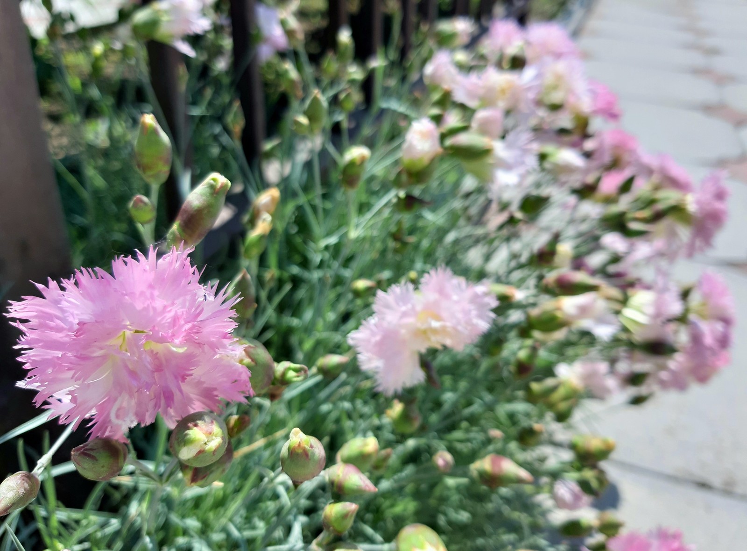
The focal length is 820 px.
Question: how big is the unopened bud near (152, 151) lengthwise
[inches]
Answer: Approximately 0.7in

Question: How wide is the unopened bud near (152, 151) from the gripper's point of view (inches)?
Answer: Approximately 0.3in

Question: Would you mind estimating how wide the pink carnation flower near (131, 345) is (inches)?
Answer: Approximately 1.5in

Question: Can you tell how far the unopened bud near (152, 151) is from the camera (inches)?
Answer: Approximately 7.6in

